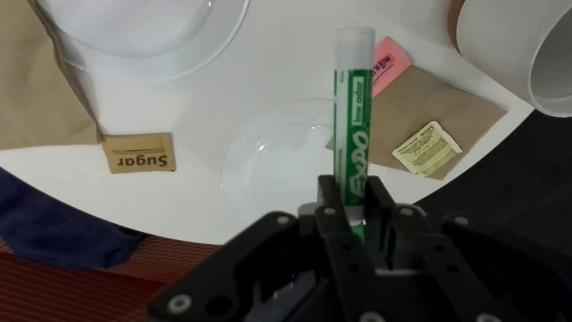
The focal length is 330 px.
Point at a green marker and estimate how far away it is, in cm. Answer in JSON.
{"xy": [354, 38], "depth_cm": 13.3}
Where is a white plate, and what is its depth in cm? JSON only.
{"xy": [134, 39], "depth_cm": 25.7}
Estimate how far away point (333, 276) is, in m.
0.086
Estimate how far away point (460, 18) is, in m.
0.271
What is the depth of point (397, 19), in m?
0.275
